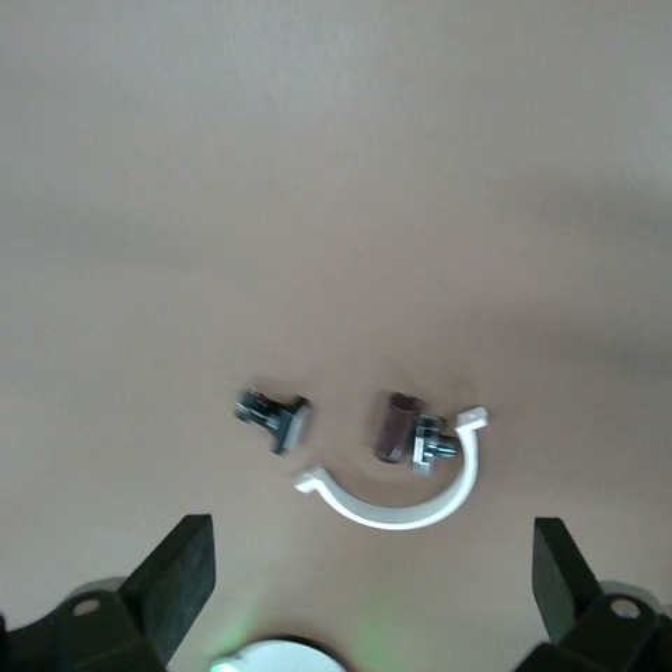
To be level with the white curved clip at (417, 517), the gripper must still advance 36.8 cm.
Seen from the wrist camera, the white curved clip at (417, 517) is offset from the fingertips by 2.0 cm right.
